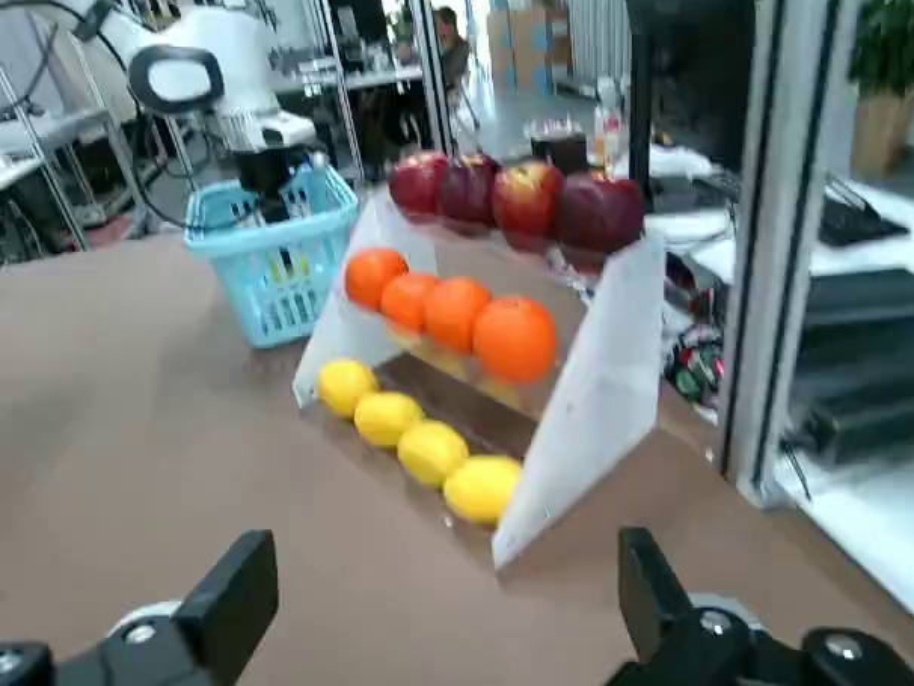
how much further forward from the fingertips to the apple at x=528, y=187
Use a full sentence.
Along the tool axis, the apple at x=528, y=187 sits beyond the tool tip by 38.0 cm.
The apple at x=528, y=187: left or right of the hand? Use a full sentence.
The lateral correction needed for the apple at x=528, y=187 is to the right.
